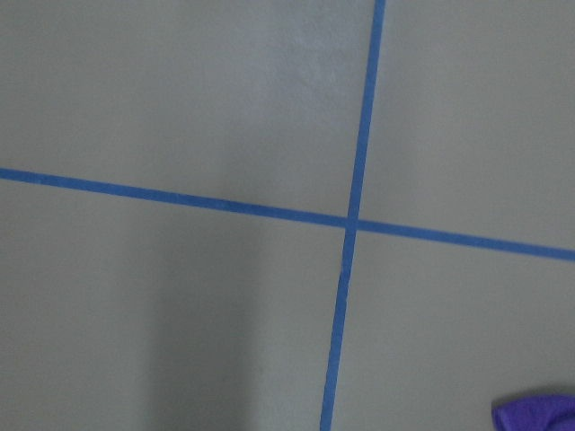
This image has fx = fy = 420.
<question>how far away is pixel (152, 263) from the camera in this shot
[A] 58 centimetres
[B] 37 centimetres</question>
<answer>[B] 37 centimetres</answer>
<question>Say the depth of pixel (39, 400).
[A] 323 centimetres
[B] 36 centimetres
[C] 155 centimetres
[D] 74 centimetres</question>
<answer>[B] 36 centimetres</answer>
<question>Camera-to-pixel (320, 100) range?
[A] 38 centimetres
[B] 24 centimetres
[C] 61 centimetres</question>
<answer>[A] 38 centimetres</answer>
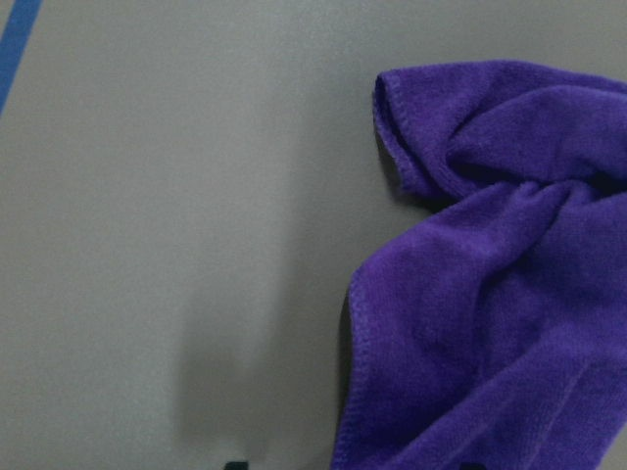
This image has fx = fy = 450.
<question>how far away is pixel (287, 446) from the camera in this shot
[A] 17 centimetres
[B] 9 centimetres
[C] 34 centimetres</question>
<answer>[A] 17 centimetres</answer>
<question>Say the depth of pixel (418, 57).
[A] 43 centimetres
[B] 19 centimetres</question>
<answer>[B] 19 centimetres</answer>
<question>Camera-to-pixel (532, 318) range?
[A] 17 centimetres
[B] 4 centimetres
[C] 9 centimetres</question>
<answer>[A] 17 centimetres</answer>
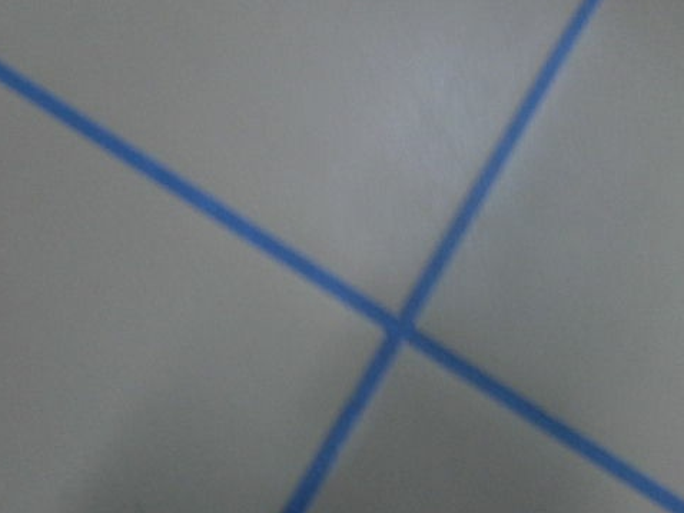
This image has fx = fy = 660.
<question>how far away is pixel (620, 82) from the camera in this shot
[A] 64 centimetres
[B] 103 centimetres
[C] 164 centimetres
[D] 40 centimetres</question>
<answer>[D] 40 centimetres</answer>
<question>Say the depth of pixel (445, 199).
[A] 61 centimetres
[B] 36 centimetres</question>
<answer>[B] 36 centimetres</answer>
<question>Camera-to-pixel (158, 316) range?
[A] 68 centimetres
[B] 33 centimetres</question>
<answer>[B] 33 centimetres</answer>
